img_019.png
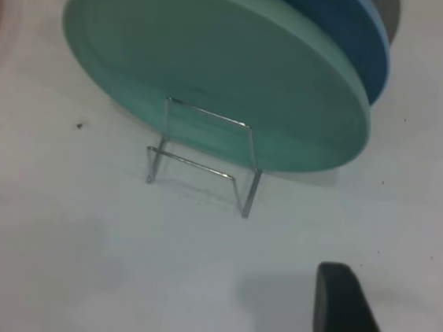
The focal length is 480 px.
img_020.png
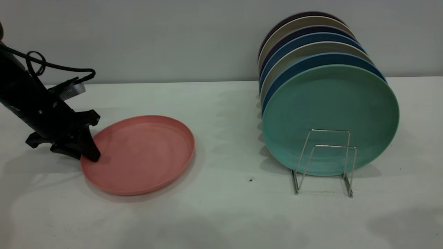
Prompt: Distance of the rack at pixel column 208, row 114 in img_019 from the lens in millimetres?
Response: 376

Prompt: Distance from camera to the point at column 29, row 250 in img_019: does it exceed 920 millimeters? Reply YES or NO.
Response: NO.

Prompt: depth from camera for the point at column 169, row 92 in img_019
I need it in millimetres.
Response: 363

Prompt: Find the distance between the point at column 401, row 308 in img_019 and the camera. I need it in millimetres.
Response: 374

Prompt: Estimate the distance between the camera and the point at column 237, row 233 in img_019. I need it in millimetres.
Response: 390

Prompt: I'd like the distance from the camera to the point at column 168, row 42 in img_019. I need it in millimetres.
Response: 301

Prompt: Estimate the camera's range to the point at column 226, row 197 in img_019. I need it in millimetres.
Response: 398

